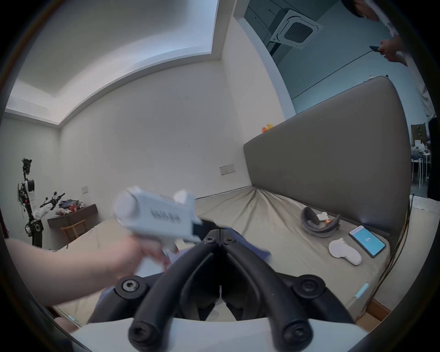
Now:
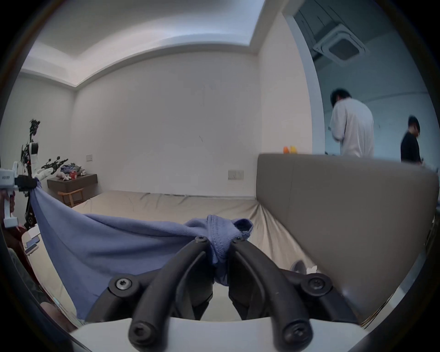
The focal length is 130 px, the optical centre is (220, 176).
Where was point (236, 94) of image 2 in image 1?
[208, 98]
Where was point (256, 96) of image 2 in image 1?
[226, 94]
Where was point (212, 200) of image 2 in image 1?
[212, 198]
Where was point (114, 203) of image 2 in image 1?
[119, 224]
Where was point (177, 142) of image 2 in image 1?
[165, 153]
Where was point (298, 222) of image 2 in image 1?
[295, 184]
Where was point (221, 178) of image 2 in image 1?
[215, 176]
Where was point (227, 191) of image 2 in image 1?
[224, 186]
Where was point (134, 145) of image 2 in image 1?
[126, 166]
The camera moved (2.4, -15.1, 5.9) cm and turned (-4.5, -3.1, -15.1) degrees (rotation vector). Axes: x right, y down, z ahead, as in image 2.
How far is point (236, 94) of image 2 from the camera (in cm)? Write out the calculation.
Same point in image 1: (208, 98)
Lens distortion: too large to triangulate
Depth ≈ 129.8 cm
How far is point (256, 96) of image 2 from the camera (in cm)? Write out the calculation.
Same point in image 1: (226, 94)
Lens distortion: too large to triangulate
Depth ≈ 130.3 cm
